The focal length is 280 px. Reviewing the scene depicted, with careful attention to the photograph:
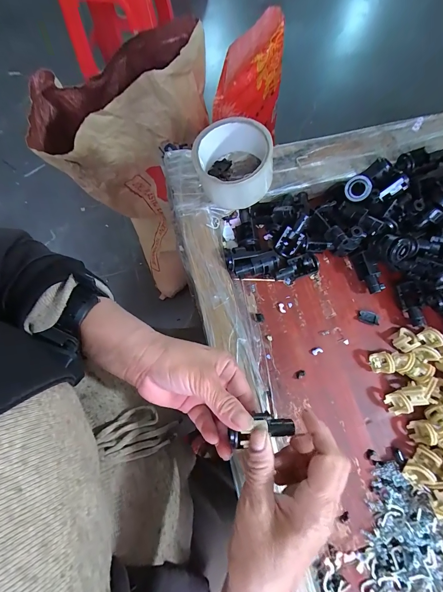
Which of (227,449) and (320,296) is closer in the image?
(227,449)

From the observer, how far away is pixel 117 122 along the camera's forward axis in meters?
0.513

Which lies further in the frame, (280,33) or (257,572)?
(280,33)

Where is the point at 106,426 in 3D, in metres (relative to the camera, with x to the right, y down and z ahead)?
(-0.103, 0.116, 0.248)

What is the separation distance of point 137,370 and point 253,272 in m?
0.172

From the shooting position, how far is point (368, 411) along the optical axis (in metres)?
0.303

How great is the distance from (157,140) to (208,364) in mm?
569

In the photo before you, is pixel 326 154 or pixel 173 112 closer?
pixel 326 154

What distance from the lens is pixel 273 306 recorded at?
0.330 meters

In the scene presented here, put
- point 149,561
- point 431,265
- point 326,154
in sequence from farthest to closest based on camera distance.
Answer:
point 326,154 → point 431,265 → point 149,561

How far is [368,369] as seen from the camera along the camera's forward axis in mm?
314

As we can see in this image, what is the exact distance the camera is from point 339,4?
1873 mm

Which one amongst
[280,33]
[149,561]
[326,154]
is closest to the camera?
[149,561]

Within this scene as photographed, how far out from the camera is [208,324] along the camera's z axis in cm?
30.6

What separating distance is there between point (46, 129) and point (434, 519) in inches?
33.95

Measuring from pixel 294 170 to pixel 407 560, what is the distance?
0.418 m

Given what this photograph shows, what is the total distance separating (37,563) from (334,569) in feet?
0.885

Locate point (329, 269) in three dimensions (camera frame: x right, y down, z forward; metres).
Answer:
(0.135, -0.033, 0.349)

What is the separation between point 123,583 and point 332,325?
0.936 feet

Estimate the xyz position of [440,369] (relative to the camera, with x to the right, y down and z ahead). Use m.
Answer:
(0.245, 0.082, 0.309)

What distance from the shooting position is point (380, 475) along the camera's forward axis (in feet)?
0.928

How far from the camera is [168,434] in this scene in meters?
0.308

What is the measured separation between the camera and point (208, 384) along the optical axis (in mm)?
214
